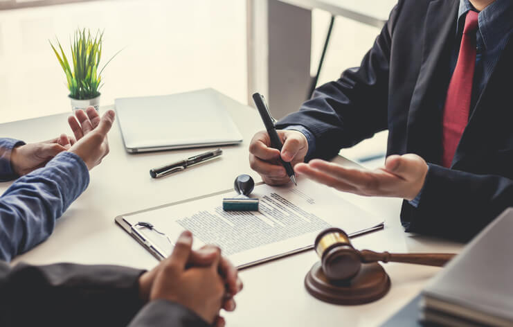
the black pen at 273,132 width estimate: 11 mm
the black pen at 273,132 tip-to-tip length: 153 mm
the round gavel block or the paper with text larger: the paper with text
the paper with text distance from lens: 1070 mm
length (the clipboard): 340 mm
